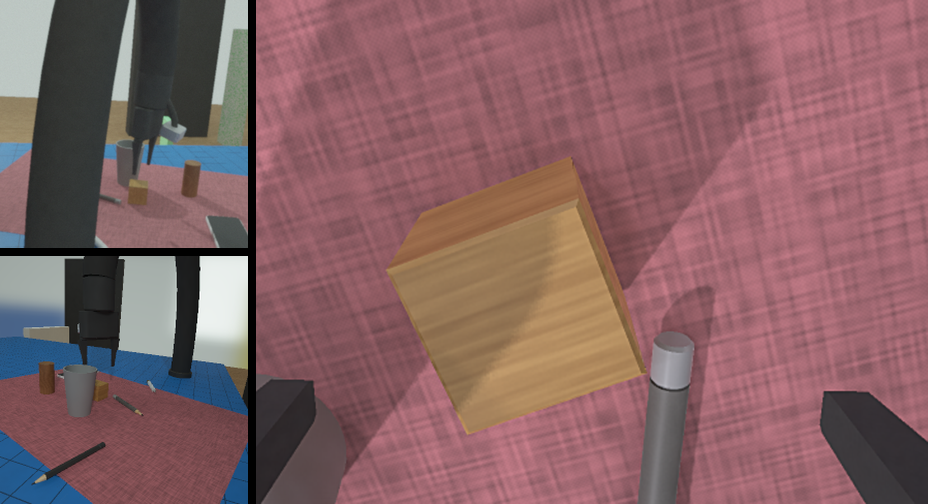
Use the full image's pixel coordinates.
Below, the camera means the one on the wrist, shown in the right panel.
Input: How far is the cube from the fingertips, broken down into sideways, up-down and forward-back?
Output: Left: 10 millimetres, up: 1 millimetre, forward: 36 millimetres
